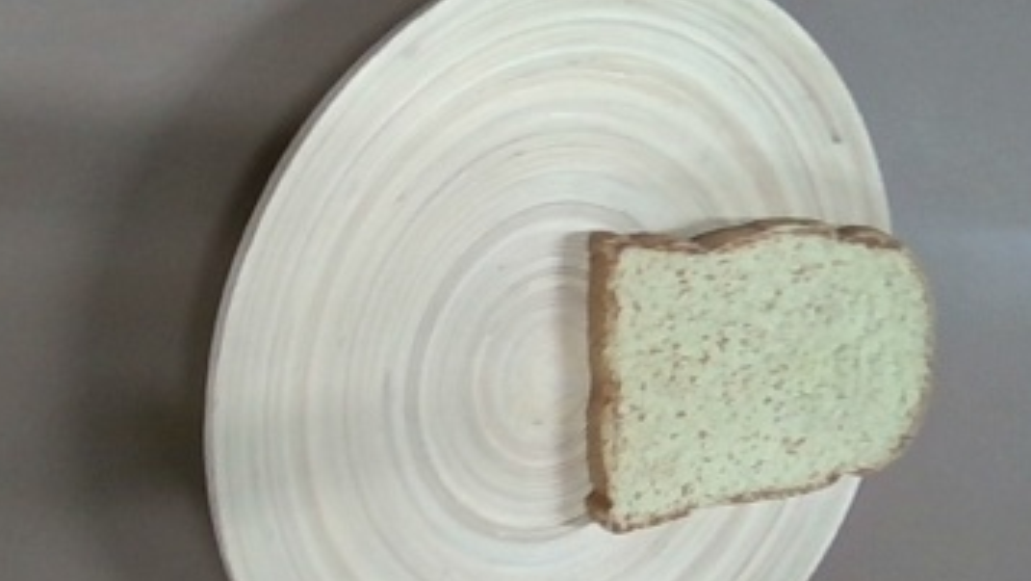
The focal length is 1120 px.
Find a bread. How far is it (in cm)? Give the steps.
Pixel: (763, 368)
Edge pixels: (760, 221), (760, 498)
Apparent span = 498 − 221 = 277 px
Real span ≈ 11.3 cm
Depth = focal length × real span ÷ apparent span = 1120 × 11.3 ÷ 277 = 45.7 cm
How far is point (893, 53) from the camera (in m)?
0.502
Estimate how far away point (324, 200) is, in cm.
35.0
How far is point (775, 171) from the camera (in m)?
0.441
